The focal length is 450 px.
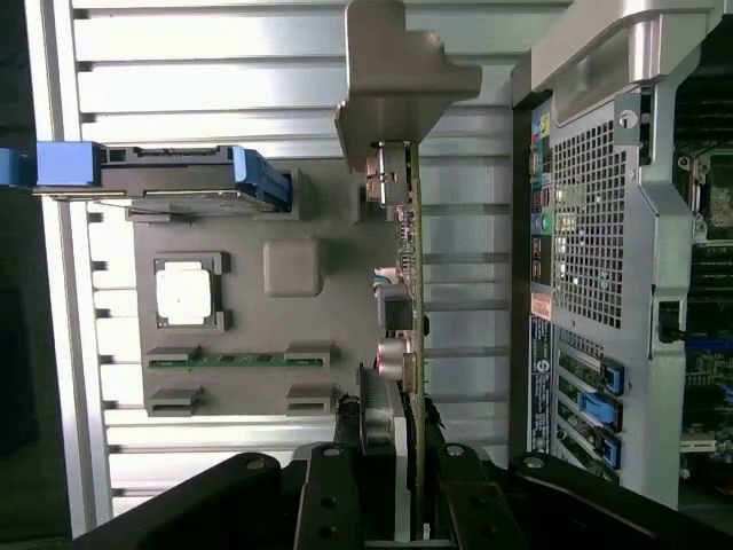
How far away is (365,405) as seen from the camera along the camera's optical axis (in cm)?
12.8

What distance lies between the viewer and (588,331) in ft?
0.879

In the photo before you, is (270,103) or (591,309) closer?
(591,309)

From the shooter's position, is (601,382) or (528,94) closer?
(601,382)

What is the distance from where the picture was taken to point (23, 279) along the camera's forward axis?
3.965 ft

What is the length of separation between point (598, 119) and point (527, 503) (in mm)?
225

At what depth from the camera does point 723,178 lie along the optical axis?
0.346 m

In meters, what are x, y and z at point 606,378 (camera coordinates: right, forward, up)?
(0.133, 0.248, -0.054)

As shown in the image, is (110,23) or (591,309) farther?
(110,23)

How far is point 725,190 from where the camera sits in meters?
0.347

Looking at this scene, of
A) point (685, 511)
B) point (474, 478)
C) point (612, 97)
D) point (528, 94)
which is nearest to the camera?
point (474, 478)

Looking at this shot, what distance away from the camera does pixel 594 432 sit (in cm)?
25.9

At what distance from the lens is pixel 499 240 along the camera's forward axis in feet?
1.214

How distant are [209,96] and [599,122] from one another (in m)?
0.286

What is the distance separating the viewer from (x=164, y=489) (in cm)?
39.1

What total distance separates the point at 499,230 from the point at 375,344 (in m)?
0.138

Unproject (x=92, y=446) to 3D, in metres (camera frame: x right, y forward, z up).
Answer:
(-0.238, 0.389, -0.145)

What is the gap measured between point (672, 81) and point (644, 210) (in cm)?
6.3

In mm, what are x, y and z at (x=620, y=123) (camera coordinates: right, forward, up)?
(123, 215, 76)

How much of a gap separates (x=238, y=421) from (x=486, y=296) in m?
0.234

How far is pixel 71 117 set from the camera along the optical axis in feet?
1.191

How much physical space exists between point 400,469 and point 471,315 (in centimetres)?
27.6

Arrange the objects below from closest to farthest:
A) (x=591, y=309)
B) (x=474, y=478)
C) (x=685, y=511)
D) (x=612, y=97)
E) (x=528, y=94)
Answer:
1. (x=474, y=478)
2. (x=612, y=97)
3. (x=591, y=309)
4. (x=528, y=94)
5. (x=685, y=511)
